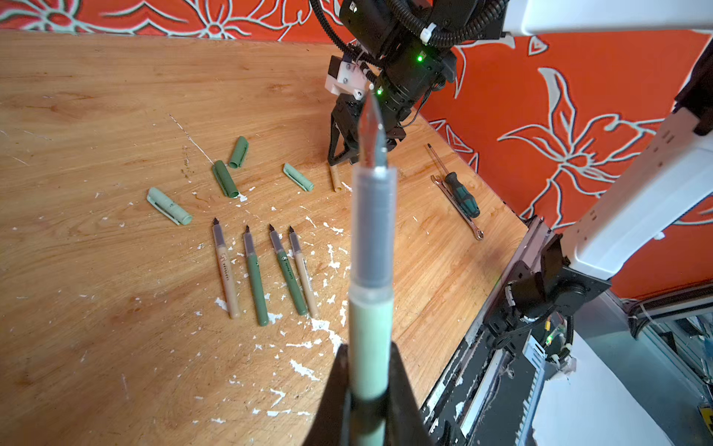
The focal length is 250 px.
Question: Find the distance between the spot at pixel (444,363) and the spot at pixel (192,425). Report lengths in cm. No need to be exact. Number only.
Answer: 29

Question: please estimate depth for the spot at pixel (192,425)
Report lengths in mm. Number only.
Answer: 223

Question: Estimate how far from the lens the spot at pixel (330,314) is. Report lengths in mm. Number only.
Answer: 321

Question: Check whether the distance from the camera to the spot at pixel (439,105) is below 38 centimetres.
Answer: No.

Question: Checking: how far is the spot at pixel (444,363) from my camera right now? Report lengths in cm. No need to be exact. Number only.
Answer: 35

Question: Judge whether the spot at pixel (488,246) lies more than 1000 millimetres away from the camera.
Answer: No.

